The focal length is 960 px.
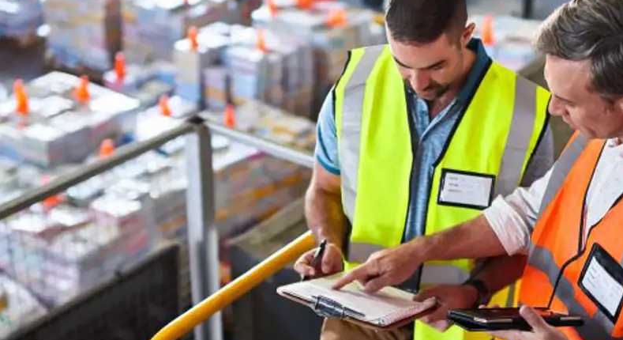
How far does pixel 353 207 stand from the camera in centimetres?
265

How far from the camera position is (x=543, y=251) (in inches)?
87.2

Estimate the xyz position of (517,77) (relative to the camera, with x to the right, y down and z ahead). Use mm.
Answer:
(531, -239, 2475)

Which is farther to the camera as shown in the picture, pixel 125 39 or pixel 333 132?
pixel 125 39

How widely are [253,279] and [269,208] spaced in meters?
3.12

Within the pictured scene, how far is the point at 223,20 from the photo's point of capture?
819 centimetres

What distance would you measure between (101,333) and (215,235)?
60 cm

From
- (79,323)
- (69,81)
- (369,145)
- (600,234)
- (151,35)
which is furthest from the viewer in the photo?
(151,35)

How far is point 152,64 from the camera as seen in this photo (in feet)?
25.4

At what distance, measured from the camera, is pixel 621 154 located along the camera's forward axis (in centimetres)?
194

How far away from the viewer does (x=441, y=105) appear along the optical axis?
245cm

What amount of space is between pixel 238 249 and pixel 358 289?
6.42 ft

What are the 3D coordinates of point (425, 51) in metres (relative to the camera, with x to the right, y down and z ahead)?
(0.27, -0.28, 2.28)

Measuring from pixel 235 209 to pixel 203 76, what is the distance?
1671 millimetres

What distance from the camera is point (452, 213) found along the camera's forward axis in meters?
2.49

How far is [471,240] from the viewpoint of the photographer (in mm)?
2383

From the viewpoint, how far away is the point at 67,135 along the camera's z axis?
5.96 m

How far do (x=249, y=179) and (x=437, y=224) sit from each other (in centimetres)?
319

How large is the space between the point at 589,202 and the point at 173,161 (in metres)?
3.95

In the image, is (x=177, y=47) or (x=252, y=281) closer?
(x=252, y=281)

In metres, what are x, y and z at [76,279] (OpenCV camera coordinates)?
(-1.22, 0.57, 5.06)

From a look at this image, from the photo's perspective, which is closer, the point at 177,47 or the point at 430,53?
the point at 430,53

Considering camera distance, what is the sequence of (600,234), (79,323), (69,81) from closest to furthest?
(600,234)
(79,323)
(69,81)
